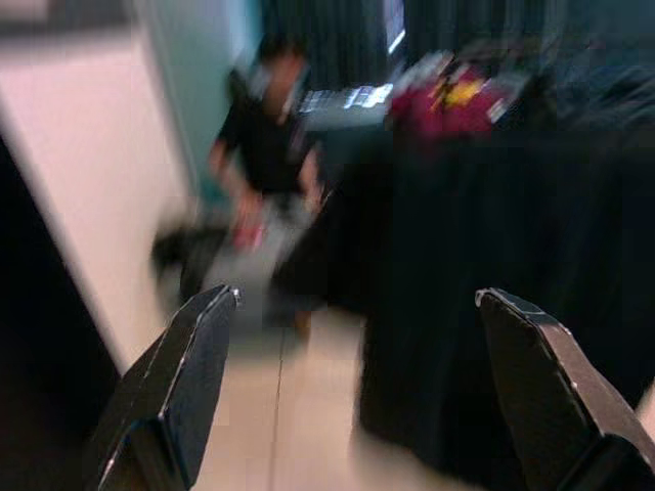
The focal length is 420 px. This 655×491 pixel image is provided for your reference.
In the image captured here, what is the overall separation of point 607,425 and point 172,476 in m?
0.07

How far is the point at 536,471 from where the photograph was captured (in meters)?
0.08

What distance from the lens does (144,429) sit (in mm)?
65

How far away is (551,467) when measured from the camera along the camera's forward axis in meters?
0.08

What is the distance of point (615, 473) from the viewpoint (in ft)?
0.22

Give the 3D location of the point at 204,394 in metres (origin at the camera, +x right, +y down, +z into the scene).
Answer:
(-0.028, 0.033, 0.092)

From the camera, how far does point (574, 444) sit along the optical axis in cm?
6.8

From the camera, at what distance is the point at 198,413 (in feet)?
0.28

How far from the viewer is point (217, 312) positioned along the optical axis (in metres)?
0.10

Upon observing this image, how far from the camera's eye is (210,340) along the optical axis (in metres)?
0.09

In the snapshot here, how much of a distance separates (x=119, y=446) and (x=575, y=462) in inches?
2.84

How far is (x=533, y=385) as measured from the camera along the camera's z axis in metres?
0.08

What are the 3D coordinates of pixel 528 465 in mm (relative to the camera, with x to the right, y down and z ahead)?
(40, 44, 83)

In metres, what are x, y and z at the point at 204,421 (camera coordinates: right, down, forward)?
(-0.030, 0.043, 0.101)

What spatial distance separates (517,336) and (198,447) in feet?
0.26
